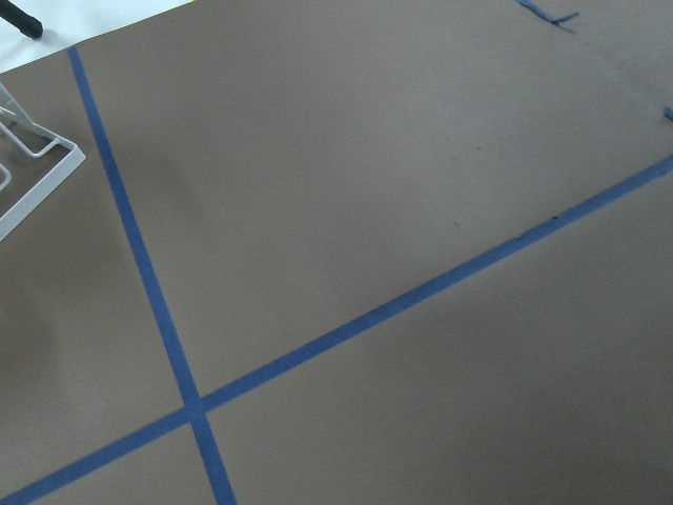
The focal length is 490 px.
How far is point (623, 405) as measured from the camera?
0.946 feet

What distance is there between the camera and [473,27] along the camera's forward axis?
17.51 inches

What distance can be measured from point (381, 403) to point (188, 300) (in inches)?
5.80

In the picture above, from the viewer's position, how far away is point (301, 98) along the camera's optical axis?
418 mm

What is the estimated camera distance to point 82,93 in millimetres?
435

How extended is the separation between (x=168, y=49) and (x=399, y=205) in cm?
27.2

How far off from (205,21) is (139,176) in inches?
7.29

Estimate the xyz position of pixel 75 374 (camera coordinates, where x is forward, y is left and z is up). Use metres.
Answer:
(0.318, 0.171, -0.077)

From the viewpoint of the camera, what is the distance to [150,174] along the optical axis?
0.390 m

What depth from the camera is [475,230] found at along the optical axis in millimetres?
348

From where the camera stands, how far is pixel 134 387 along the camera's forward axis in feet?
1.024

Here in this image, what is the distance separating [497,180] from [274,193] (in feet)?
0.553

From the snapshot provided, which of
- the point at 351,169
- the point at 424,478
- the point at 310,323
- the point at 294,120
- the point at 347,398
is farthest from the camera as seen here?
the point at 294,120

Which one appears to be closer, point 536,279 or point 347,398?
point 347,398

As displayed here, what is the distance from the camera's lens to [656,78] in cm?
40.4

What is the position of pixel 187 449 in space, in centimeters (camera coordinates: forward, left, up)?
(29.3, 8.9, -11.6)

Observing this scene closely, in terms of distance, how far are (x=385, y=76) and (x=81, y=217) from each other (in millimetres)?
273

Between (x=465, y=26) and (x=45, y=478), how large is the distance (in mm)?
475

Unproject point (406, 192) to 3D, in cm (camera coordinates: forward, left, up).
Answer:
(36.7, -5.2, 4.8)

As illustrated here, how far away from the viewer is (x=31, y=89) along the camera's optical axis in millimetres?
439

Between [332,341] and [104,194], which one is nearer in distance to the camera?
[332,341]

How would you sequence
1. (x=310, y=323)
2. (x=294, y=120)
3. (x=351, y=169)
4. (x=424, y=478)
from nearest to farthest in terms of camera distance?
(x=424, y=478) < (x=310, y=323) < (x=351, y=169) < (x=294, y=120)

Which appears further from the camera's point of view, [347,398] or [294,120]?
[294,120]
